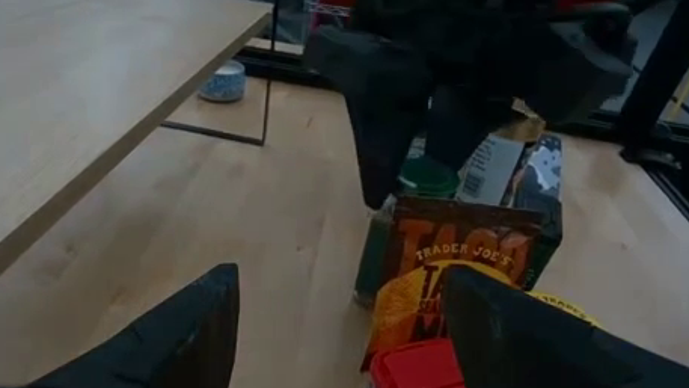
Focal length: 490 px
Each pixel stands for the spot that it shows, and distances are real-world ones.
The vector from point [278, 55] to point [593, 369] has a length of 70.8 cm.
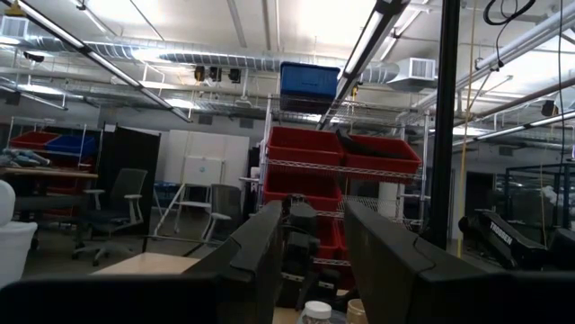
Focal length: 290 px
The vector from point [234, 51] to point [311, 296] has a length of 327.5 cm.
